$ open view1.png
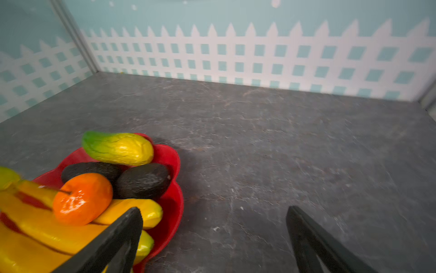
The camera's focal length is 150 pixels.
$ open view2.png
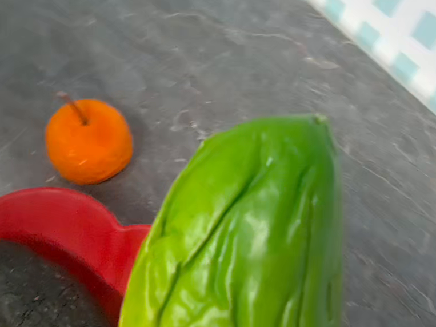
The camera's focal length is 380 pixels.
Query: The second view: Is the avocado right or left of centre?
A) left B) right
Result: A
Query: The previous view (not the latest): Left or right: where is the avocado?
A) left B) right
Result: A
